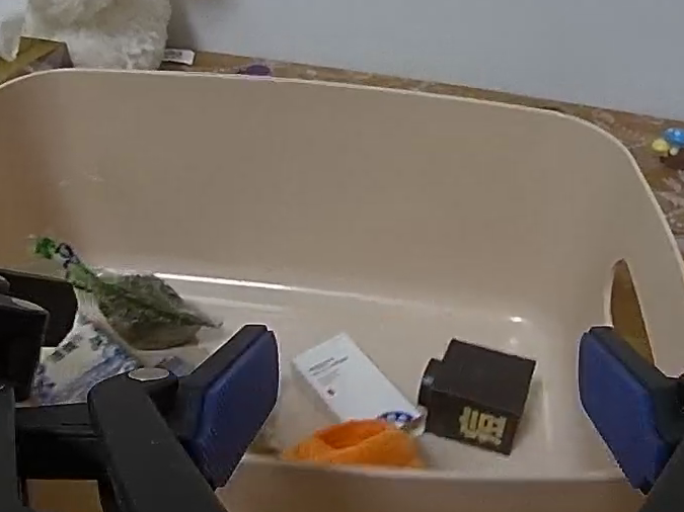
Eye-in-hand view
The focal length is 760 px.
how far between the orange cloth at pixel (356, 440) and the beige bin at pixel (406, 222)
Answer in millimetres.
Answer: 123
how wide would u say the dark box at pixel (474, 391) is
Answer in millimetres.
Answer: 45
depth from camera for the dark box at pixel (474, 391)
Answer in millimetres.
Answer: 309
